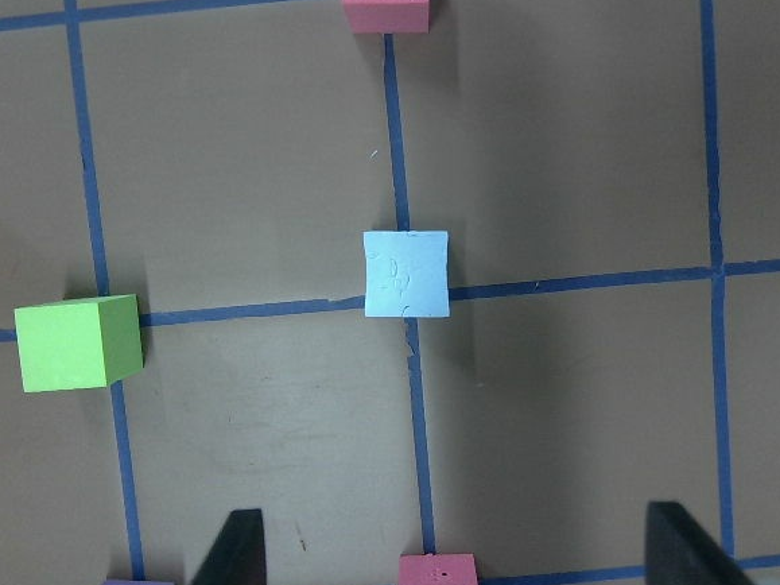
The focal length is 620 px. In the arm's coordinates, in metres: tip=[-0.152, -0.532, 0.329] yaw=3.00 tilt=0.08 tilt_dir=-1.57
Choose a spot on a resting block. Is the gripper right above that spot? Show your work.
Resting block: pixel (77, 343)
Going straight down, the gripper lands at: (427, 353)
Error right in the picture ≈ -0.245 m
Error up in the picture ≈ 0.020 m
Picture right, in the arm's axes = (cos(yaw), sin(yaw)) = (cos(3.00), sin(3.00)) = (-0.990, 0.141)
Picture up, in the arm's axes = (-sin(yaw), cos(yaw)) = (-0.141, -0.990)
Move = error right · picture right + error up · picture up = -0.245 · (-0.990, 0.141) + 0.020 · (-0.141, -0.990) = (0.240, -0.054) m
New position = tip + move = (-0.152, -0.532) + (0.240, -0.054) = (0.088, -0.586) m
Length of the move = √(0.240² + (-0.054)²) = 0.246 m
Lined up (within 0.02 m)? 0.246 ≥ 0.02, so no
